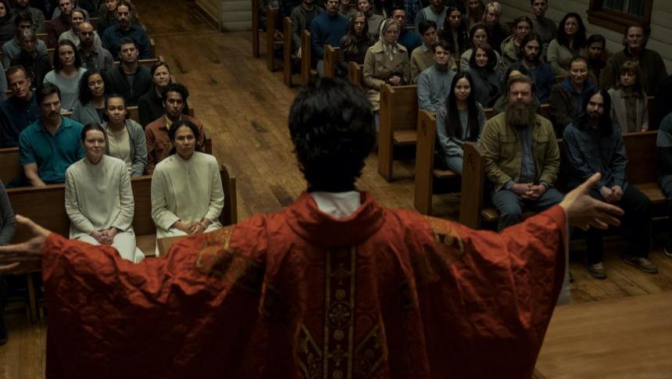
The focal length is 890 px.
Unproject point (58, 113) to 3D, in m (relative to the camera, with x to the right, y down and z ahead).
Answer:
(-1.72, -0.47, 5.46)

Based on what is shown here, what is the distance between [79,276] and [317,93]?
30.2 inches

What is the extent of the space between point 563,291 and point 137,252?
302cm

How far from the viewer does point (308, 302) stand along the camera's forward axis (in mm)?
2177

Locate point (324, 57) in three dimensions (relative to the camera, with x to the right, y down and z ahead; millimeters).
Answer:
(-115, -1325, 8973)

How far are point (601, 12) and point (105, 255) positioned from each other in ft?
26.8

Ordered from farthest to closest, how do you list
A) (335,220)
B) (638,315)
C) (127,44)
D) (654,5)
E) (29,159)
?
(654,5), (127,44), (29,159), (638,315), (335,220)

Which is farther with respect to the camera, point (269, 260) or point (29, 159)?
point (29, 159)

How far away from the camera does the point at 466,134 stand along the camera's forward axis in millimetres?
6392

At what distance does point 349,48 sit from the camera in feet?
27.7

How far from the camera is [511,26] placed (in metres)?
9.39

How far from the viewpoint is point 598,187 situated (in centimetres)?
580

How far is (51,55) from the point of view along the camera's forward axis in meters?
8.52

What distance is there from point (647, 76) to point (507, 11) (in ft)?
13.6

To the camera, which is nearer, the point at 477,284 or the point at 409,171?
the point at 477,284

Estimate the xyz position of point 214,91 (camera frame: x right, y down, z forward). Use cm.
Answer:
(-135, -109, 989)

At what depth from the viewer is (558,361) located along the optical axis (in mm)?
2708

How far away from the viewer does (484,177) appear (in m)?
5.74

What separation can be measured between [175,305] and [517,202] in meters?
3.68

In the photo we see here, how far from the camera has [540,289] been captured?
7.94ft

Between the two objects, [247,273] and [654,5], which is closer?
[247,273]

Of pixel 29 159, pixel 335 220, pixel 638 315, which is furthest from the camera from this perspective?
pixel 29 159

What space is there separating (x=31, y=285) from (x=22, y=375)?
606 millimetres
